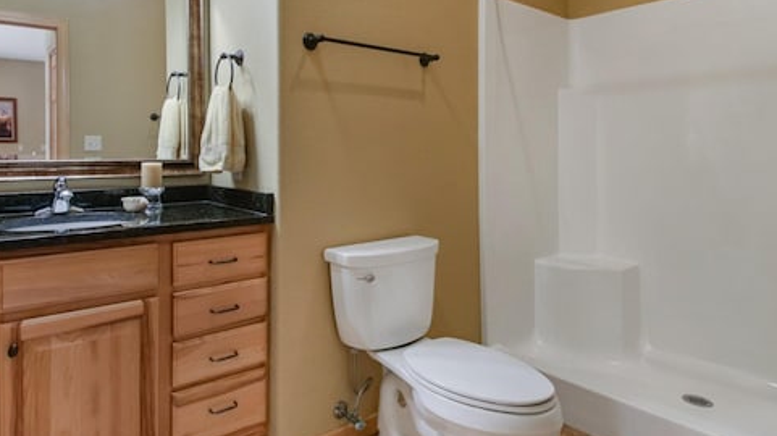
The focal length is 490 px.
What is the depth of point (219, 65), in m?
1.997
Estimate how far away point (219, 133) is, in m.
1.781
